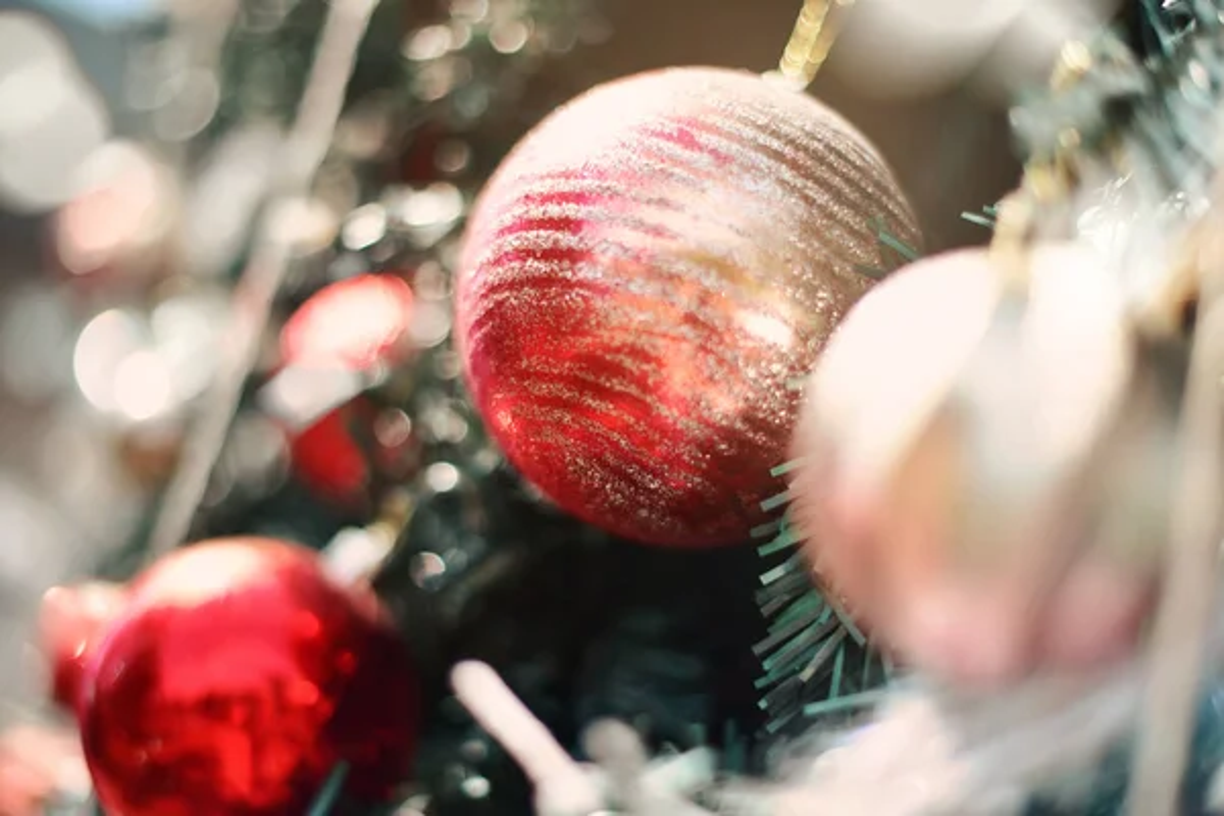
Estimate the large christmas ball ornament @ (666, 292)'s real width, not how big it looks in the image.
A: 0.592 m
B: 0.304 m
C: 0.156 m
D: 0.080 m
D
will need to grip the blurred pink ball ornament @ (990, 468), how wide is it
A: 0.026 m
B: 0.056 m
B
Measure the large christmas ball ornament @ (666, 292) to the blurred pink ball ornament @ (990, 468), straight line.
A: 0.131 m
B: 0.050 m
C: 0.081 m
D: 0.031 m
C
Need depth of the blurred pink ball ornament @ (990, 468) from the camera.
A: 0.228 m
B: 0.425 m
A
